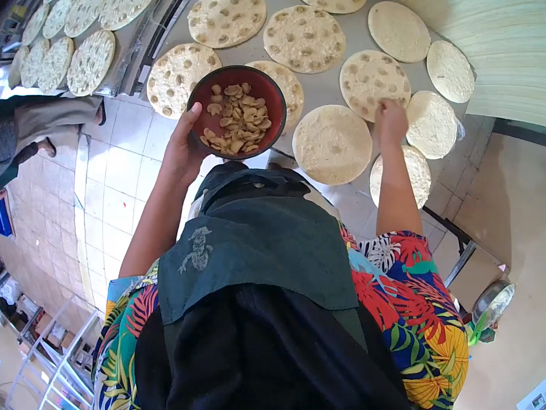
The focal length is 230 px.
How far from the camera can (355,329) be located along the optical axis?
0.15 m

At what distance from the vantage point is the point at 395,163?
15.86 inches

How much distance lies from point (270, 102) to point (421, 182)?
1.556 ft

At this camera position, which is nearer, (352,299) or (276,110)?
(352,299)

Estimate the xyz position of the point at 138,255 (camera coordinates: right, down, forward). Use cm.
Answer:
(-20.6, 7.3, 30.1)

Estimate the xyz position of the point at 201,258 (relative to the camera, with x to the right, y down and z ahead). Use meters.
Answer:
(-0.068, 0.049, 0.205)

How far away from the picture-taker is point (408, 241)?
292mm

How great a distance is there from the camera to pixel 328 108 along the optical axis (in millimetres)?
514

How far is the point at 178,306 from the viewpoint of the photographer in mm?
172

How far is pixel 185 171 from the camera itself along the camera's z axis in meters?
0.32

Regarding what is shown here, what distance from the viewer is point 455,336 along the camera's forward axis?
128 millimetres

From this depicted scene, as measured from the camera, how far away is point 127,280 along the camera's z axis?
0.914ft

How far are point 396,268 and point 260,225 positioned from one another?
7.39 inches

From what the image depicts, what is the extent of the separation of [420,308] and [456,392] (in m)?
0.10

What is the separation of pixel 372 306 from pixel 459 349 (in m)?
0.10

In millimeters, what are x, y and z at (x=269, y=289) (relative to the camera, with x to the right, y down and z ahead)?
(-3, 64, 165)

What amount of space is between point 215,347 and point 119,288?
0.23 meters

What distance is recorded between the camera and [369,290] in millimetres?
187

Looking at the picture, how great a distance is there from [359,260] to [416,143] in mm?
483
